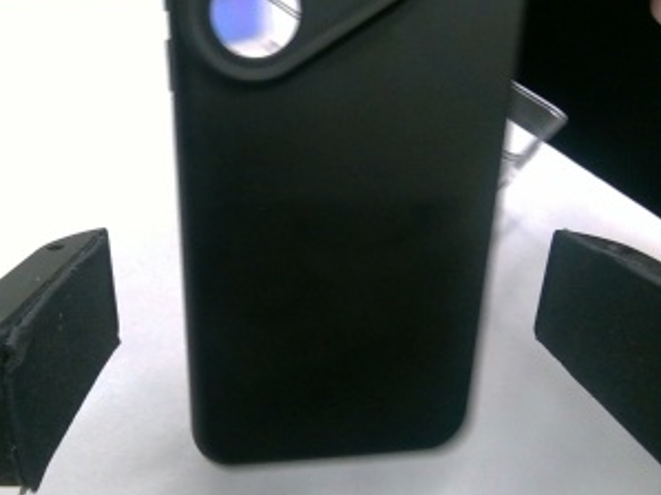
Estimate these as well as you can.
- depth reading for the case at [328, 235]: 11.5 centimetres
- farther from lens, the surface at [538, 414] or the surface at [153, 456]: the surface at [538, 414]
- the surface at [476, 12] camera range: 11.1 centimetres
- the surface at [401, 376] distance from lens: 13.0 centimetres
